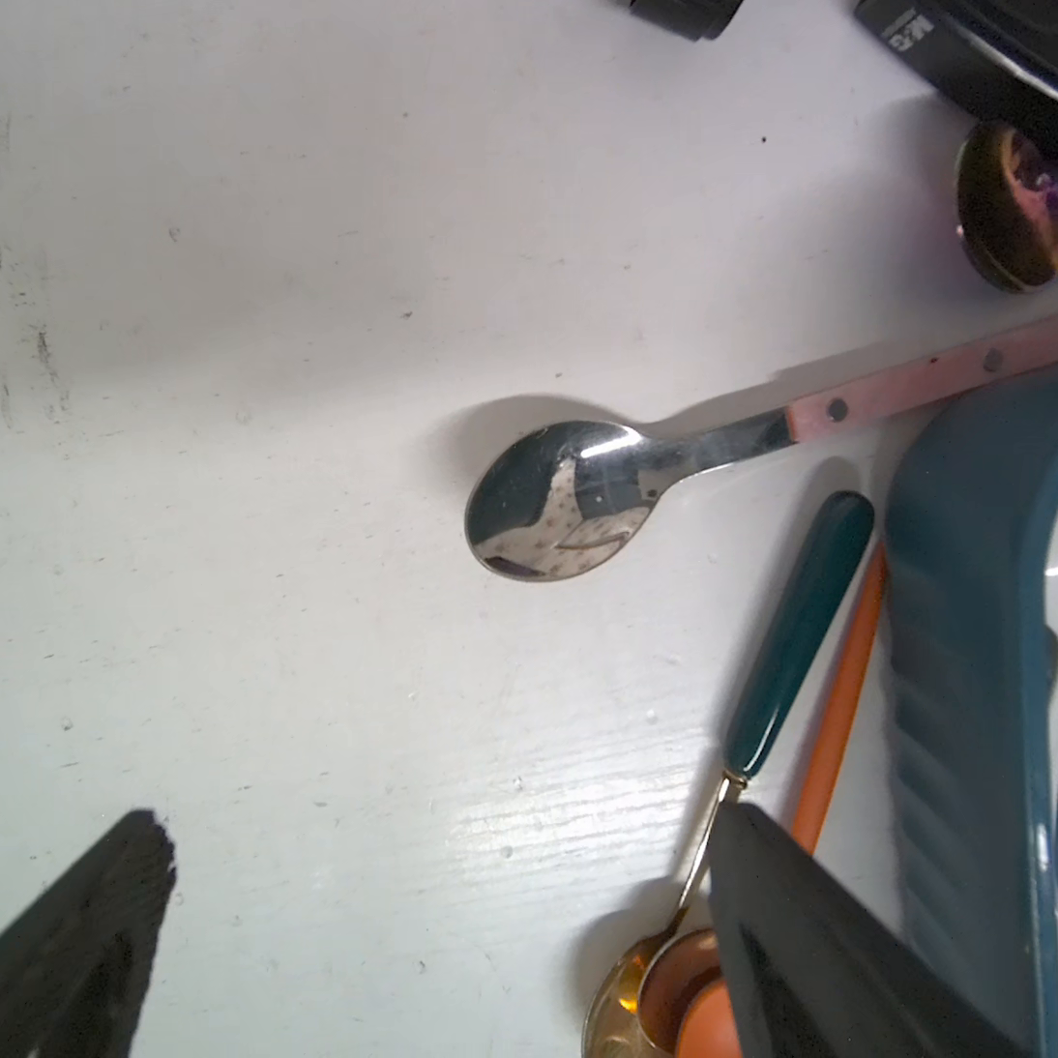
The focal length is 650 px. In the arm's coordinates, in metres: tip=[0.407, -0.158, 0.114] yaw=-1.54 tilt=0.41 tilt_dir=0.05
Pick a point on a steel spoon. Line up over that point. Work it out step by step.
Steel spoon: pixel (569, 491)
Spot straight below the gripper: (453, 626)
Gap right in the image ≈ 0.030 m
Gap up in the image ≈ 0.040 m
Image right, in the arm's axes = (cos(yaw), sin(yaw)) = (cos(-1.54), sin(-1.54)) = (0.031, -1.000)
Image up, in the arm's axes = (-sin(yaw), cos(yaw)) = (1.000, 0.031)
Move = gap right × image right + gap up × image up = 0.030 × (0.031, -1.000) + 0.040 × (1.000, 0.031) = (0.041, -0.029) m
New position = tip + move = (0.407, -0.158) + (0.041, -0.029) = (0.448, -0.187) m
Distance to move = √(0.041² + (-0.029)²) = 0.050 m
Lined up already (within 0.02 m)? 0.050 ≥ 0.02, so no
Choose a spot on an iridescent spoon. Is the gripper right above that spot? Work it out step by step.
Iridescent spoon: pixel (1020, 238)
Spot straight below the gripper: (453, 626)
Gap right in the image ≈ 0.156 m
Gap up in the image ≈ 0.104 m
Image right, in the arm's axes = (cos(yaw), sin(yaw)) = (cos(-1.54), sin(-1.54)) = (0.031, -1.000)
Image up, in the arm's axes = (-sin(yaw), cos(yaw)) = (1.000, 0.031)
Move = gap right × image right + gap up × image up = 0.156 × (0.031, -1.000) + 0.104 × (1.000, 0.031) = (0.109, -0.153) m
New position = tip + move = (0.407, -0.158) + (0.109, -0.153) = (0.516, -0.311) m
Distance to move = √(0.109² + (-0.153)²) = 0.188 m
Lined up (within 0.02 m)? 0.188 ≥ 0.02, so no
